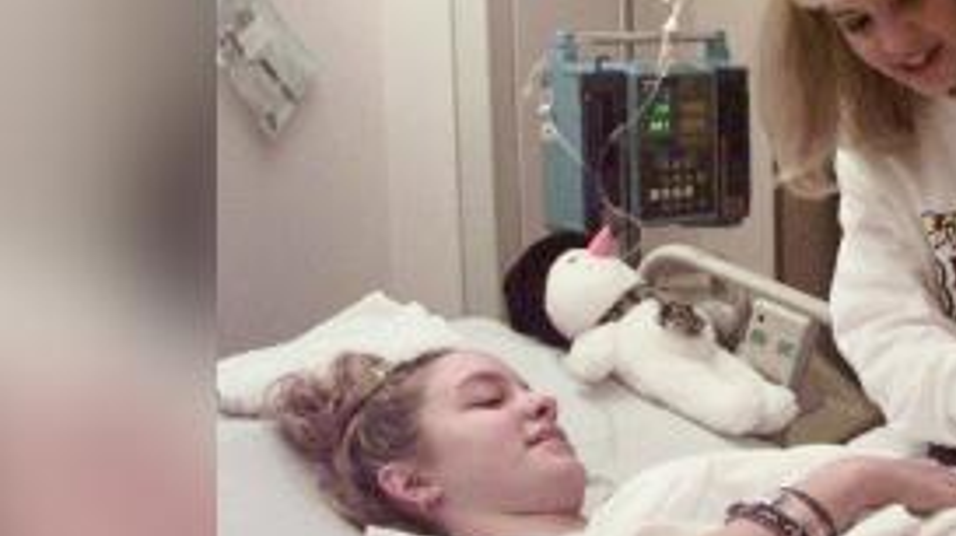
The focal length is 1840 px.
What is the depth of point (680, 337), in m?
1.225
